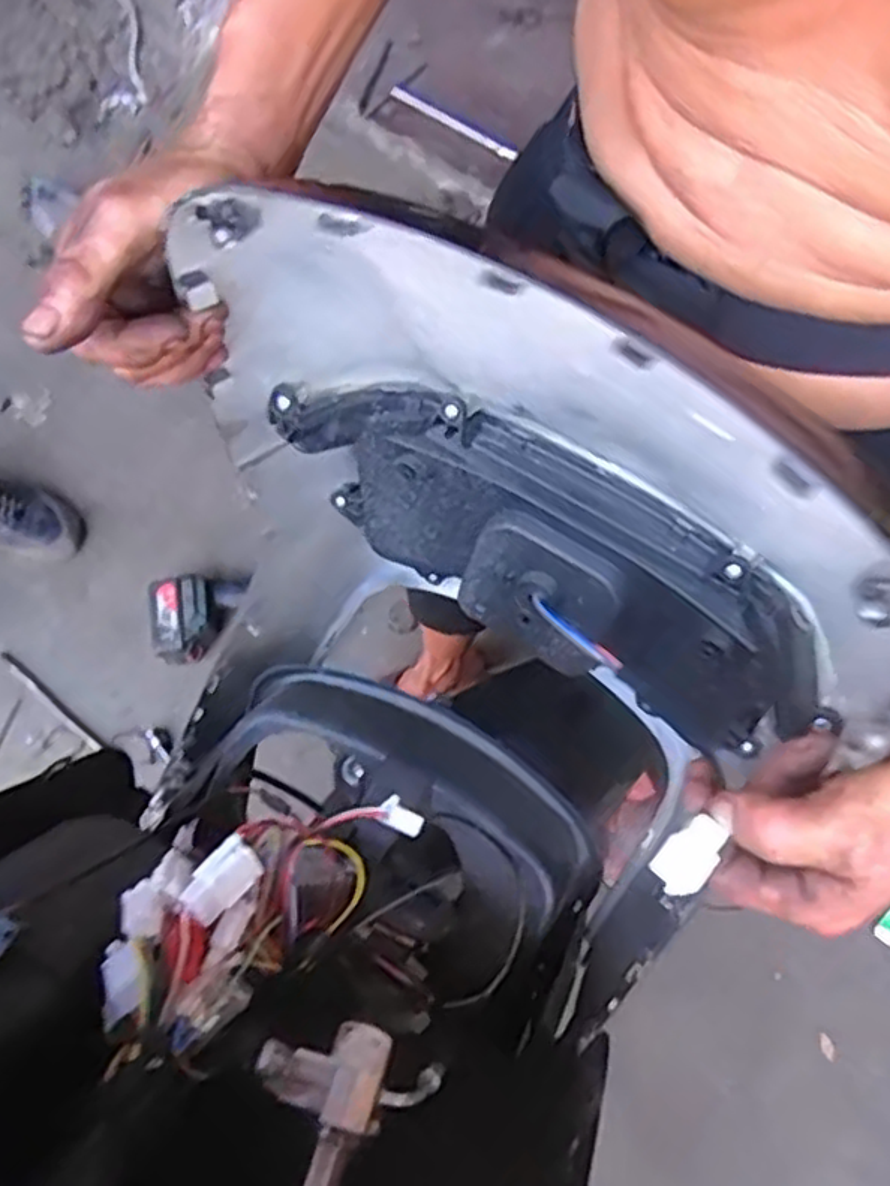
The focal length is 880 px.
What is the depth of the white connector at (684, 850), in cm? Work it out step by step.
Edges: (729, 820), (672, 897)
Actual size: about 4.0 cm
Size in the image = sqrt((729 - 672)^2 + (897 - 820)^2) = 96 px
Depth = focal length * actual size / size in the image = 880 * 4.0 / 96 = 36.7 cm
